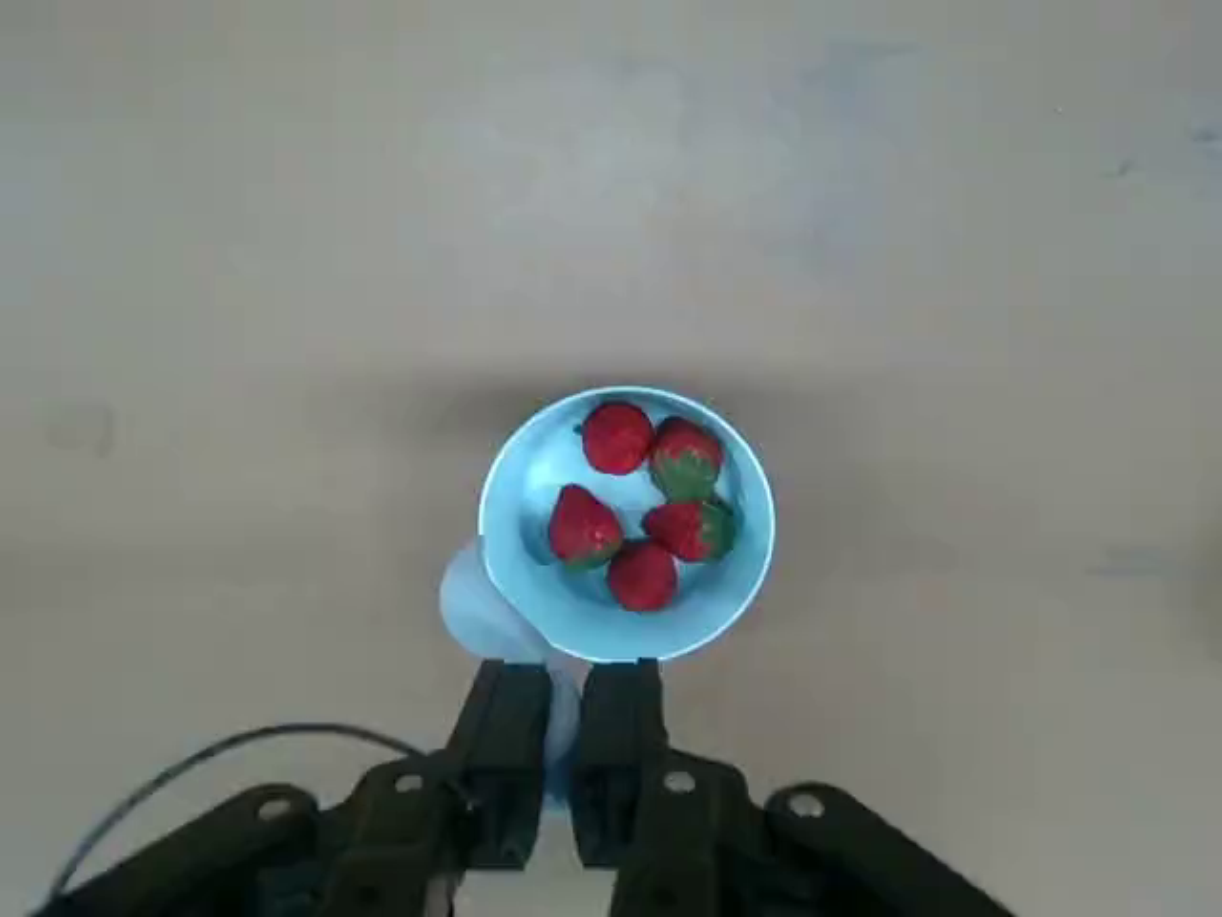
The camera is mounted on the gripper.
the strawberry at (642, 577) physical width: 3.0cm
depth reading for the blue bowl at (569, 606): 33.0cm
